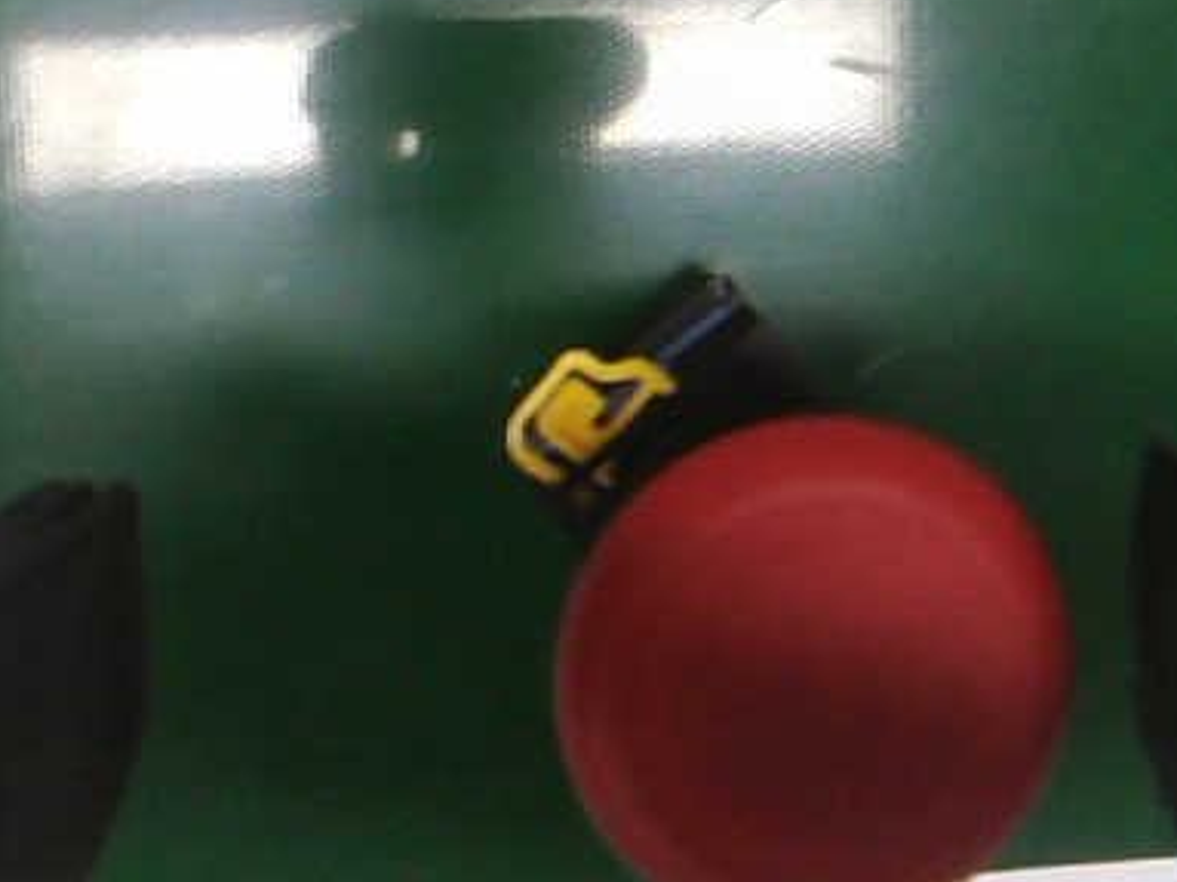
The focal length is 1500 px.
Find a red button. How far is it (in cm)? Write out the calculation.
Position in the image: (812, 649)
Edge pixels: (557, 674), (1070, 674)
Size in the image = 1070 - 557 = 513 px
Actual size: about 4.5 cm
Depth = focal length * actual size / size in the image = 1500 * 4.5 / 513 = 13.2 cm
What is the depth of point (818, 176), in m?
0.181
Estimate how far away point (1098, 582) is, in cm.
18.8
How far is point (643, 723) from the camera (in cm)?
13.0
